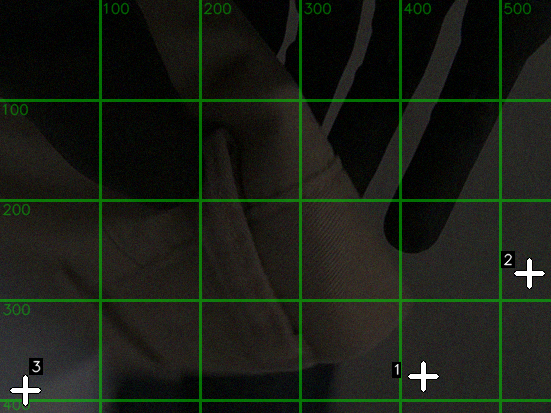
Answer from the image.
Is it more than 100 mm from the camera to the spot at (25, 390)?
yes
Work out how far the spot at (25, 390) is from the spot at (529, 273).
530 mm
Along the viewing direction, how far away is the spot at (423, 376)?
607 mm
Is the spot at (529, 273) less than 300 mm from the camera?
no
